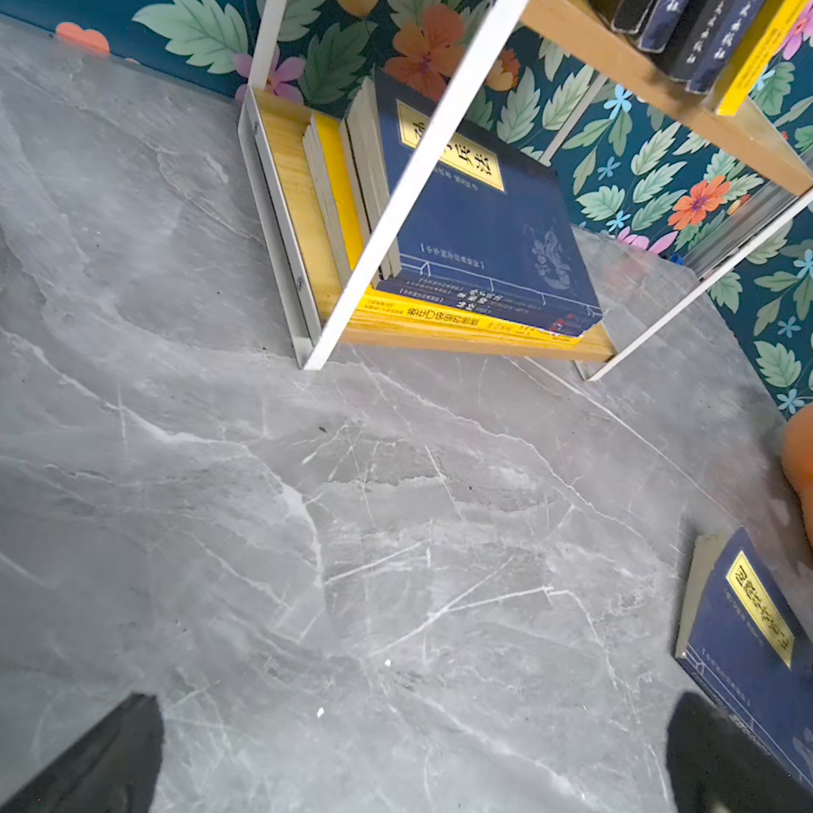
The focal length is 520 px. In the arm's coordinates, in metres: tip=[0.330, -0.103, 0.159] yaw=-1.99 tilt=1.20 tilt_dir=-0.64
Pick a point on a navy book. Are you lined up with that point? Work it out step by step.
Navy book: at (748, 652)
Where the gripper would land, going straight down: (220, 805)
Gap right in the image: about 0.363 m
Gap up in the image: about 0.098 m
Image right, in the arm's axes = (cos(yaw), sin(yaw)) = (cos(-1.99), sin(-1.99)) = (-0.407, -0.913)
Image up, in the arm's axes = (-sin(yaw), cos(yaw)) = (0.913, -0.407)
Move = gap right * image right + gap up * image up = 0.363 * (-0.407, -0.913) + 0.098 * (0.913, -0.407) = (-0.058, -0.371) m
Goal = tip + move = (0.330, -0.103) + (-0.058, -0.371) = (0.272, -0.474) m
Distance to move = sqrt((-0.058)^2 + (-0.371)^2) = 0.376 m
Lined up (within 0.02 m)? 0.376 >= 0.02, so no
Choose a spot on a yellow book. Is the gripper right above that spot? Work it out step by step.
Yellow book: at (783, 8)
Where the gripper would land, going straight down: (220, 805)
Gap right in the image: about 0.097 m
Gap up in the image: about 0.214 m
Image right, in the arm's axes = (cos(yaw), sin(yaw)) = (cos(-1.99), sin(-1.99)) = (-0.407, -0.913)
Image up, in the arm's axes = (-sin(yaw), cos(yaw)) = (0.913, -0.407)
Move = gap right * image right + gap up * image up = 0.097 * (-0.407, -0.913) + 0.214 * (0.913, -0.407) = (0.156, -0.176) m
Goal = tip + move = (0.330, -0.103) + (0.156, -0.176) = (0.486, -0.279) m
Distance to move = sqrt(0.156^2 + (-0.176)^2) = 0.235 m
Lined up (within 0.02 m)? 0.235 >= 0.02, so no
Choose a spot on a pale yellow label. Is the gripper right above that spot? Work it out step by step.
Pale yellow label: at (742, 579)
Where the gripper would land, going straight down: (220, 805)
Gap right in the image: about 0.365 m
Gap up in the image: about 0.147 m
Image right, in the arm's axes = (cos(yaw), sin(yaw)) = (cos(-1.99), sin(-1.99)) = (-0.407, -0.913)
Image up, in the arm's axes = (-sin(yaw), cos(yaw)) = (0.913, -0.407)
Move = gap right * image right + gap up * image up = 0.365 * (-0.407, -0.913) + 0.147 * (0.913, -0.407) = (-0.014, -0.393) m
Goal = tip + move = (0.330, -0.103) + (-0.014, -0.393) = (0.316, -0.496) m
Distance to move = sqrt((-0.014)^2 + (-0.393)^2) = 0.393 m
Lined up (within 0.02 m)? 0.393 >= 0.02, so no
